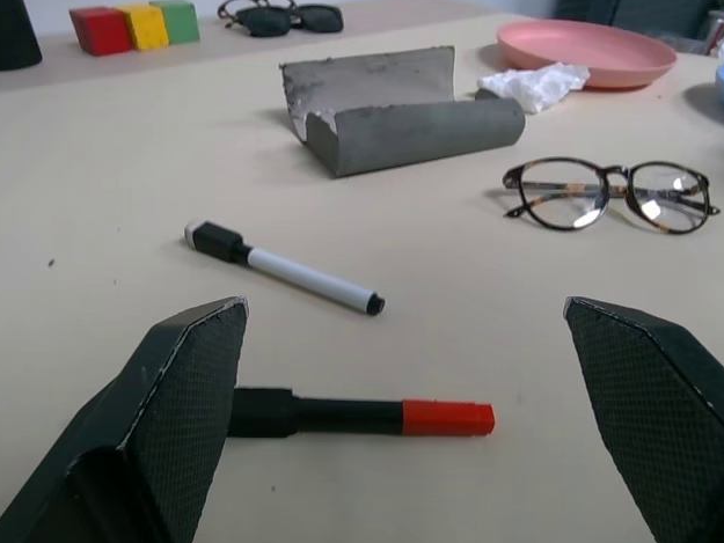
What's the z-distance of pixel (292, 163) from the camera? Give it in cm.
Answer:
about 31.0 cm
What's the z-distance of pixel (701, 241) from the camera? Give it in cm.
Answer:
about 25.5 cm
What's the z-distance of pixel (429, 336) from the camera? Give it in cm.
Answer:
about 19.4 cm
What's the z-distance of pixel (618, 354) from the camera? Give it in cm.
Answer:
about 8.3 cm
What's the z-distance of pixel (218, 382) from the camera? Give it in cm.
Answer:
about 8.5 cm
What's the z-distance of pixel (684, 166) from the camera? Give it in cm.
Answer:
about 32.4 cm
